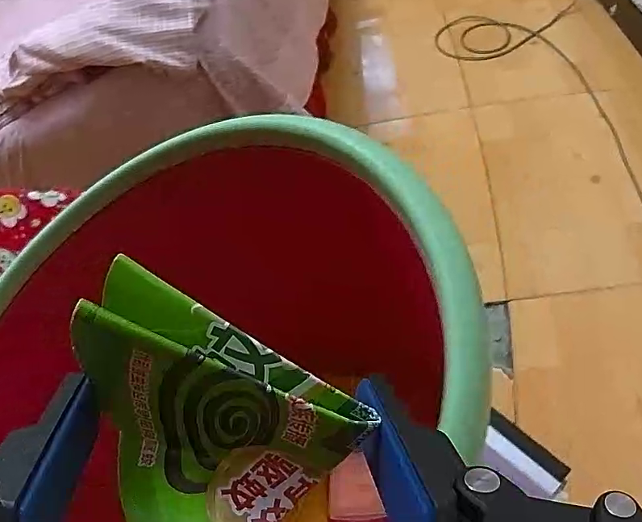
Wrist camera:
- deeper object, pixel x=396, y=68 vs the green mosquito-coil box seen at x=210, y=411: Pixel x=396, y=68.
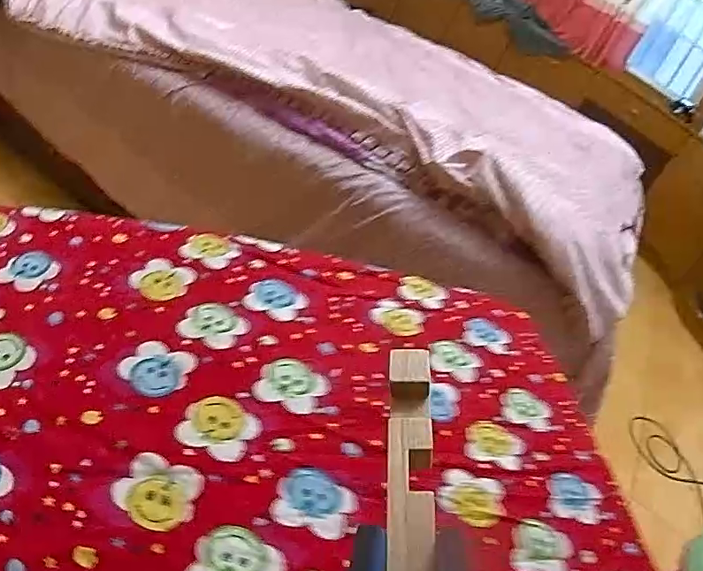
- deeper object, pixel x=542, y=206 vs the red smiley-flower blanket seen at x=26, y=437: Pixel x=542, y=206.
